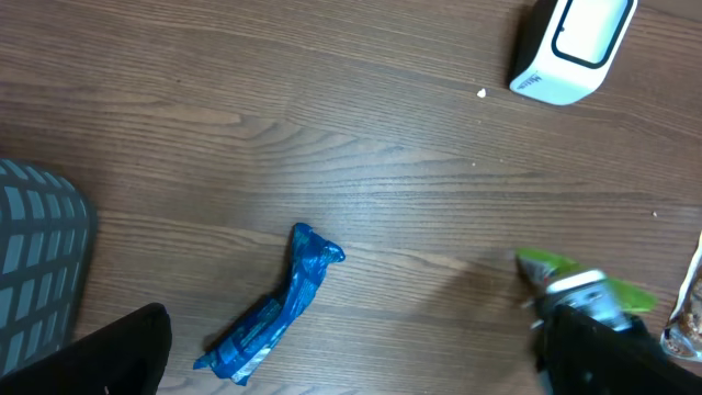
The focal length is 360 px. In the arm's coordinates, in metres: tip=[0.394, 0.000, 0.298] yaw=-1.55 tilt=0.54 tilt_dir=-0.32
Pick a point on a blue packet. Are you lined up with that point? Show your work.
Blue packet: pixel (237, 354)
Where the gripper would land: (300, 243)
Gap right in the picture ~ -0.059 m
Gap up in the picture ~ -0.106 m
Picture right, in the arm's axes = (cos(yaw), sin(yaw)) = (cos(-1.55), sin(-1.55)) = (0.021, -1.000)
Picture up, in the arm's axes = (-sin(yaw), cos(yaw)) = (1.000, 0.021)
Move = gap right * picture right + gap up * picture up = -0.059 * (0.021, -1.000) + (-0.106) * (1.000, 0.021) = (-0.107, 0.057) m
New position = tip + move = (0.394, 0.000) + (-0.107, 0.057) = (0.287, 0.057) m
Length of the move = sqrt((-0.107)**2 + 0.057**2) = 0.121 m
Lined up (within 0.02 m)? 0.121 >= 0.02, so no
